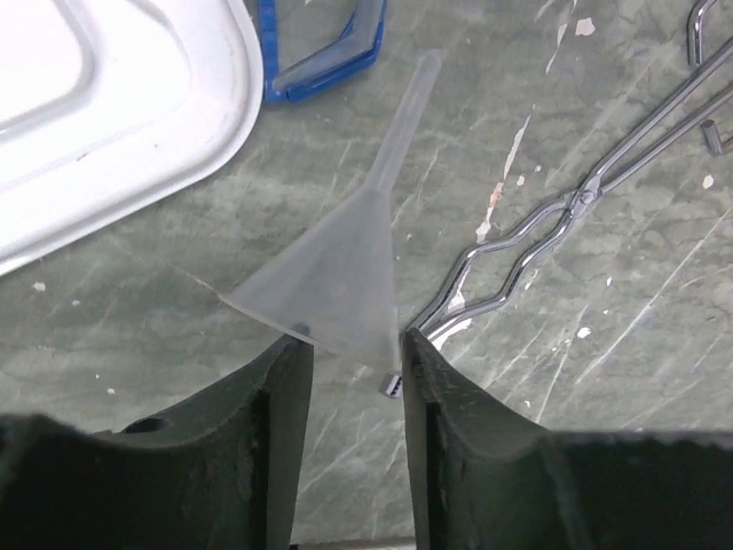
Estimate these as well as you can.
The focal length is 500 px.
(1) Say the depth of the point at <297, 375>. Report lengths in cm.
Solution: 11.1 centimetres
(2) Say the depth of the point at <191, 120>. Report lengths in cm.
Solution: 13.5 centimetres
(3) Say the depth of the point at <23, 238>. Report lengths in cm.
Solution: 13.4 centimetres
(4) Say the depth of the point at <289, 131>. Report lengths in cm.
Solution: 16.1 centimetres
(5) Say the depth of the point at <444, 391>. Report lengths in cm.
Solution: 9.3 centimetres
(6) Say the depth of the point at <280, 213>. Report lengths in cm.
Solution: 17.1 centimetres
